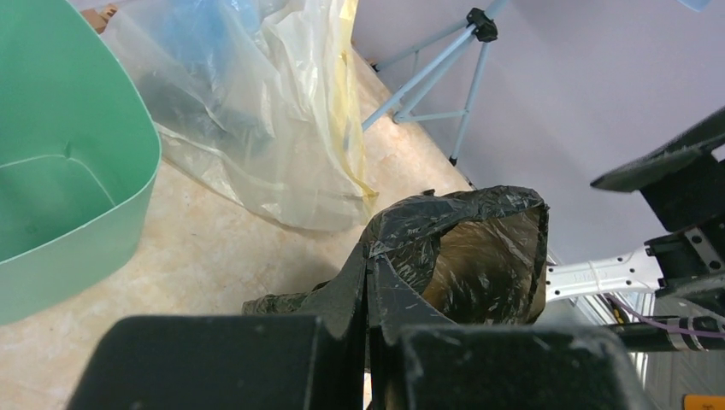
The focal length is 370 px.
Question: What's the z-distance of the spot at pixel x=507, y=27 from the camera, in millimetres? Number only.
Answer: 681

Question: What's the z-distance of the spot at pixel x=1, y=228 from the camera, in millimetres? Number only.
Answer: 414

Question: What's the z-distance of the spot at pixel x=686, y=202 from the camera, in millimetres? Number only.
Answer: 259

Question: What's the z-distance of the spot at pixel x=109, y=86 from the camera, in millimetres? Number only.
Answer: 309

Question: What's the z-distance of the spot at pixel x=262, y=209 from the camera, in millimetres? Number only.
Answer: 562

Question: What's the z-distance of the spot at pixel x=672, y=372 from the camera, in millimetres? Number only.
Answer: 2430

